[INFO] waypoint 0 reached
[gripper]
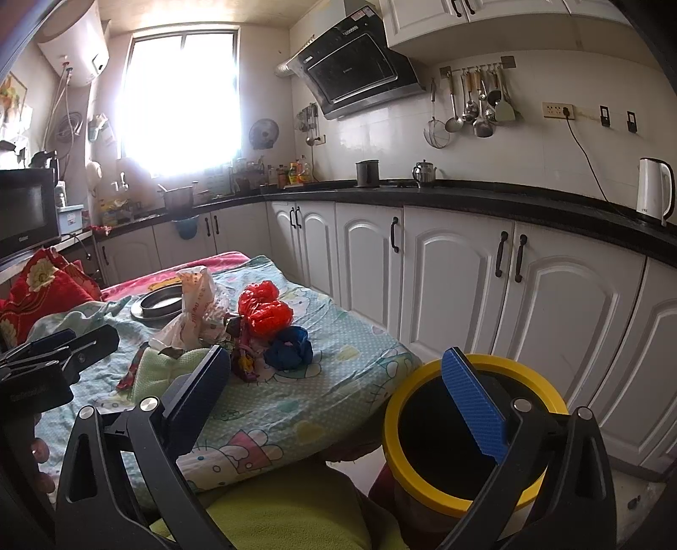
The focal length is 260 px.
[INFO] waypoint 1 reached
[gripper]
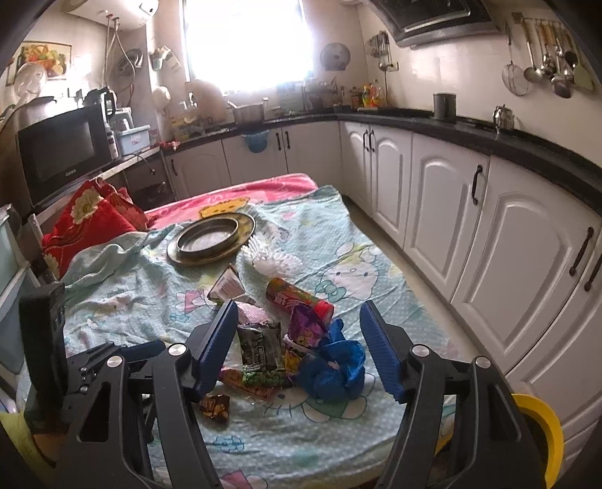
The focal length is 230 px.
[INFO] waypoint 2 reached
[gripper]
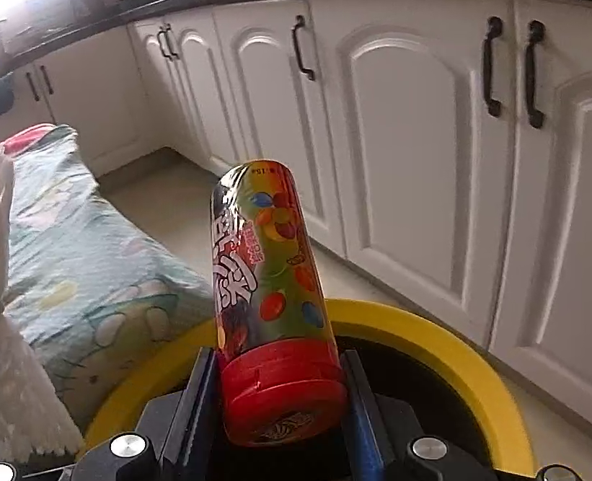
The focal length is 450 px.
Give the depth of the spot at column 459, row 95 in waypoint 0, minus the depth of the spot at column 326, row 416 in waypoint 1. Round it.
79 centimeters
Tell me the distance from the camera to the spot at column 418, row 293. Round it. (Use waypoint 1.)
97 centimeters
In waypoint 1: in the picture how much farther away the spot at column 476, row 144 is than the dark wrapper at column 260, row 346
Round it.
25 centimeters
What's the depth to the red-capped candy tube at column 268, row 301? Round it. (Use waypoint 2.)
11 centimeters
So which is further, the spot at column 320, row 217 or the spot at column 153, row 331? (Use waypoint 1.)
the spot at column 320, row 217
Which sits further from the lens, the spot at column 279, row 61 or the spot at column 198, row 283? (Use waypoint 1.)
the spot at column 279, row 61
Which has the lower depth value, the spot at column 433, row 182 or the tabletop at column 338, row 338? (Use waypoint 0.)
the tabletop at column 338, row 338
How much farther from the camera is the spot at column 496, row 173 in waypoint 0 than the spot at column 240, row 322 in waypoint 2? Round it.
87 centimeters
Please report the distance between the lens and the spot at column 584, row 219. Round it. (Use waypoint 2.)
46 centimeters
